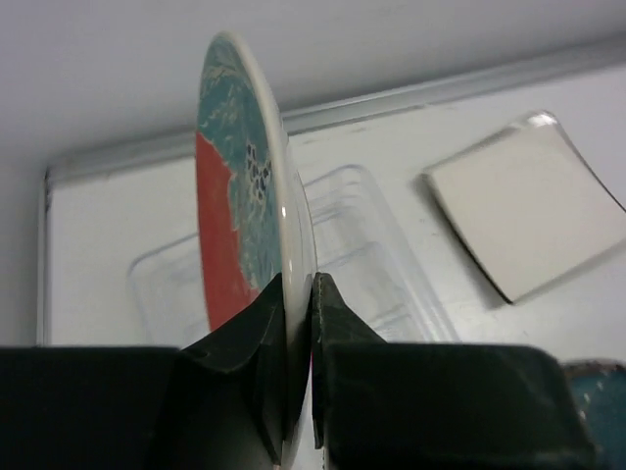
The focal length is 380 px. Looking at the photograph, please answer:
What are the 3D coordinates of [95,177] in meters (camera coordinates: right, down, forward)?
(-0.341, -0.090, 0.599)

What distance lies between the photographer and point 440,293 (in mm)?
519

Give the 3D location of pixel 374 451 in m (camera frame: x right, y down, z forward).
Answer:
(0.005, 0.017, 0.029)

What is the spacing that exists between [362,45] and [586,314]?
19.15 inches

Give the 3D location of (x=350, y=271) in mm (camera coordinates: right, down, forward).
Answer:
(52, 51, 534)

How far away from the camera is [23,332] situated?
0.590 meters

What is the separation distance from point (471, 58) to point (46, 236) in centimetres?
72.6

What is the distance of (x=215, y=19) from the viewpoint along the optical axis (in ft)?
1.570

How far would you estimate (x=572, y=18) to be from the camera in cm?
57.8

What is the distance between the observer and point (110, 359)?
3.4 centimetres

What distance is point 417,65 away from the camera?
0.618 m

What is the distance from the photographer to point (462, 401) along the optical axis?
3.1cm

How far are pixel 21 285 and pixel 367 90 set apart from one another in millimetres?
652

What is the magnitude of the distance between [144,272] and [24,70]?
0.302 metres

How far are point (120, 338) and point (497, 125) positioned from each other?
63.7cm

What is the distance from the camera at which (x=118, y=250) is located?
560 mm

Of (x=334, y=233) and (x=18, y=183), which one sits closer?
(x=334, y=233)

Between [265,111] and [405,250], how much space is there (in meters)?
0.435

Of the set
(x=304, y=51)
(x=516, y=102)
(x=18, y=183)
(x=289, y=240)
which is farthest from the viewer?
(x=18, y=183)

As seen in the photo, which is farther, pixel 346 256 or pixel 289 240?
pixel 346 256

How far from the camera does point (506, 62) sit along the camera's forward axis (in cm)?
64.4

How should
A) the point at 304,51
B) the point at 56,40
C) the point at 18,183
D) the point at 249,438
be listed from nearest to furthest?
the point at 249,438, the point at 56,40, the point at 304,51, the point at 18,183

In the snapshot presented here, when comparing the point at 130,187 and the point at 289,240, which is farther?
the point at 130,187
